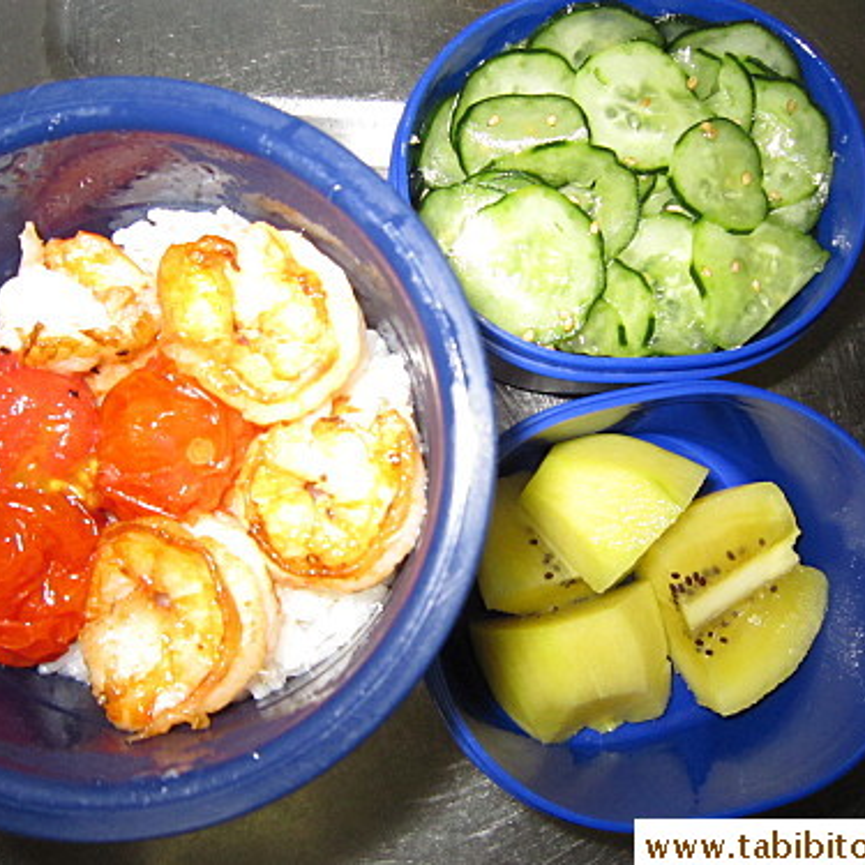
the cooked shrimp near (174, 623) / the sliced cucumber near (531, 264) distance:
13.3 cm.
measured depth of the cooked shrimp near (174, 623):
33.0 cm.
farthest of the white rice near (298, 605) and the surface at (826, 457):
The surface at (826, 457).
